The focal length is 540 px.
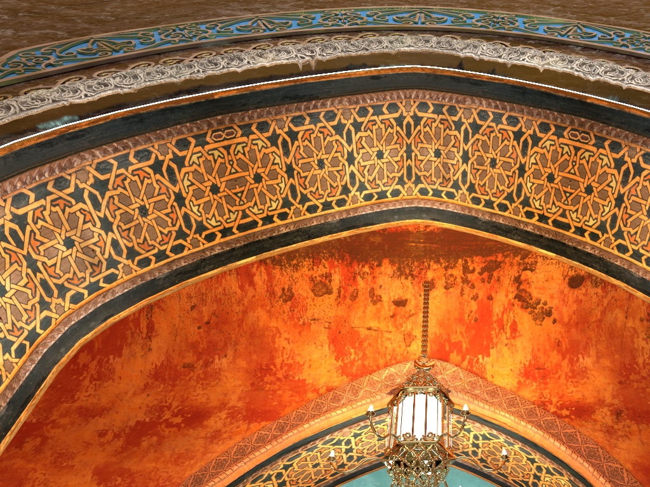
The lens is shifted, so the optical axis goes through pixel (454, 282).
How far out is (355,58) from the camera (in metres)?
3.31

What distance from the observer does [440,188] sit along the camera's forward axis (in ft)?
12.3

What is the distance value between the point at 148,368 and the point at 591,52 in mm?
4872

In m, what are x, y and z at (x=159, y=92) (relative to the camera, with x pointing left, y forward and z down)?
(1.57, 2.84, -1.00)

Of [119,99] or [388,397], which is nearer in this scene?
[119,99]

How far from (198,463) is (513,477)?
2996mm

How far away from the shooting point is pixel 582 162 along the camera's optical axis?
10.5ft

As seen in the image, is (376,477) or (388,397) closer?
(388,397)

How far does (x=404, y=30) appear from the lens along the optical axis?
3.78m

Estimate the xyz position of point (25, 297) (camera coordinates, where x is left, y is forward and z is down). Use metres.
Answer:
(2.08, 2.61, 0.07)

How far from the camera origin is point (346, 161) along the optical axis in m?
3.49

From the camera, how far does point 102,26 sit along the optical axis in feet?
12.0

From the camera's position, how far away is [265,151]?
321 centimetres

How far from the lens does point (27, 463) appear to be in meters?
4.68

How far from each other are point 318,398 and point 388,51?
334 cm

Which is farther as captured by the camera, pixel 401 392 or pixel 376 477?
pixel 376 477

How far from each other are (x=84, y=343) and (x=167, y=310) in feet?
8.30

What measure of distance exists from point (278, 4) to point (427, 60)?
1.69 meters

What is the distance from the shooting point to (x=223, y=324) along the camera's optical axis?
5437mm

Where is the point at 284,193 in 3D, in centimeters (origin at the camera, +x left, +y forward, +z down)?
(110, 343, -57)

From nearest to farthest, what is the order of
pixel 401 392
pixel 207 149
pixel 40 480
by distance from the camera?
pixel 207 149, pixel 401 392, pixel 40 480

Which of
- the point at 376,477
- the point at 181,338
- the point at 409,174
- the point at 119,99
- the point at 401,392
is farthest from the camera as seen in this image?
the point at 376,477

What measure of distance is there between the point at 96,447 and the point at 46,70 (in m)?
3.34
